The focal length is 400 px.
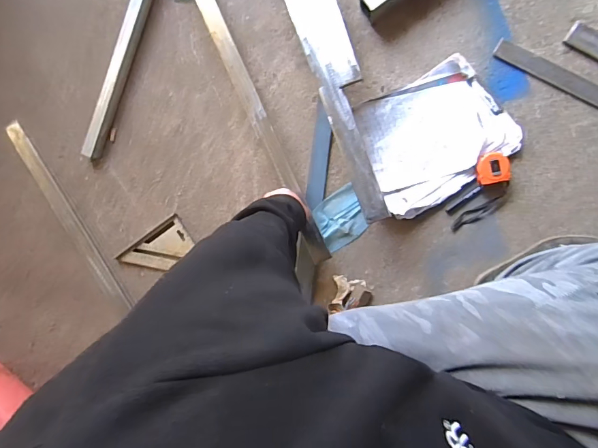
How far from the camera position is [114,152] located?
3.048 feet

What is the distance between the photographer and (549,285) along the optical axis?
1.313ft

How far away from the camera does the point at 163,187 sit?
3.045ft

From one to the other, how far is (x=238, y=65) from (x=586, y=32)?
0.695 metres

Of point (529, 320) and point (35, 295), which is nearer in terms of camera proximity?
point (529, 320)

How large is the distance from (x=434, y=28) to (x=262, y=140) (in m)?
0.433

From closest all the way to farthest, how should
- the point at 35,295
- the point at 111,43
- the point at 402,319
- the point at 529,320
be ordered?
1. the point at 529,320
2. the point at 402,319
3. the point at 111,43
4. the point at 35,295

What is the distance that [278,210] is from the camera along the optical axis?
60.1cm

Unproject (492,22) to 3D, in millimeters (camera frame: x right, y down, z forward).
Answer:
(397, -416, 764)

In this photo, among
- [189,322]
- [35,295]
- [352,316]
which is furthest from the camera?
[35,295]

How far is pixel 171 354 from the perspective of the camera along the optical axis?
0.196 meters

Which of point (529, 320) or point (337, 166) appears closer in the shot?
point (529, 320)

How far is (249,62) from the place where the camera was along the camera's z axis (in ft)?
2.834

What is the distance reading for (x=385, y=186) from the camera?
814 millimetres

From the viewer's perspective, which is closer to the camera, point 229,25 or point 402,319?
point 402,319

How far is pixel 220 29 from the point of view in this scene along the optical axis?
0.801m

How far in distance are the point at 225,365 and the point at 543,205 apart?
79.4cm

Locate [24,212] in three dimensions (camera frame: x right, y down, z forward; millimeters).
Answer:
(-663, -32, 979)

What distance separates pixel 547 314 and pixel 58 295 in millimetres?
1009

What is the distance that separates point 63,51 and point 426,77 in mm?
850

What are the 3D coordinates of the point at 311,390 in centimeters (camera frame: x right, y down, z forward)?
(0.6, 7.9, 20.1)

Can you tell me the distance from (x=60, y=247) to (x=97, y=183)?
17.6 centimetres

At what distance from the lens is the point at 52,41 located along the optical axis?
926mm
